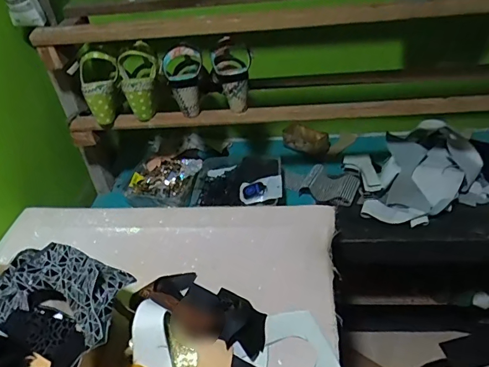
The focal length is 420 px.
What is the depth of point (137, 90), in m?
0.842
